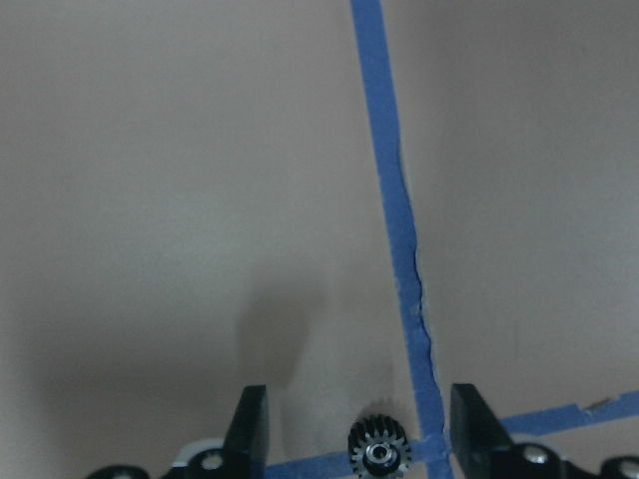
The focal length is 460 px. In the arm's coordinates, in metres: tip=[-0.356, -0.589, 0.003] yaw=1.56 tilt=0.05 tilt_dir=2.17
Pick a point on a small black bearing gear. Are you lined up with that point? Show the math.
Small black bearing gear: at (378, 450)
Where the gripper would land: (355, 396)
Offset right in the image ≈ 0.008 m
Offset up in the image ≈ -0.018 m
Image right, in the arm's axes = (cos(yaw), sin(yaw)) = (cos(1.56), sin(1.56)) = (0.011, 1.000)
Image up, in the arm's axes = (-sin(yaw), cos(yaw)) = (-1.000, 0.011)
Move = offset right * image right + offset up * image up = 0.008 * (0.011, 1.000) + (-0.018) * (-1.000, 0.011) = (0.018, 0.008) m
Goal = tip + move = (-0.356, -0.589) + (0.018, 0.008) = (-0.338, -0.581) m
Length of the move = sqrt(0.018^2 + 0.008^2) = 0.01970 m
Lined up (within 0.02 m)? 0.01970 < 0.02, so yes
